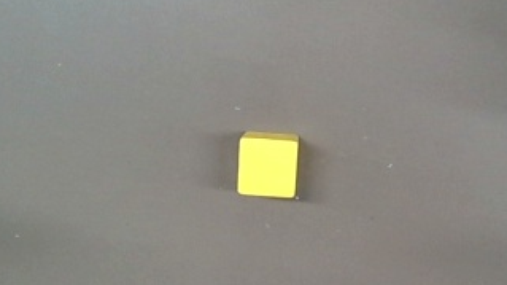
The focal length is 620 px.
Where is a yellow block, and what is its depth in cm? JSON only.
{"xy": [269, 155], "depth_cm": 52.5}
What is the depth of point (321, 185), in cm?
58.2
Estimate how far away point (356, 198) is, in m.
0.58
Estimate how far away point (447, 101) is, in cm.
56.8
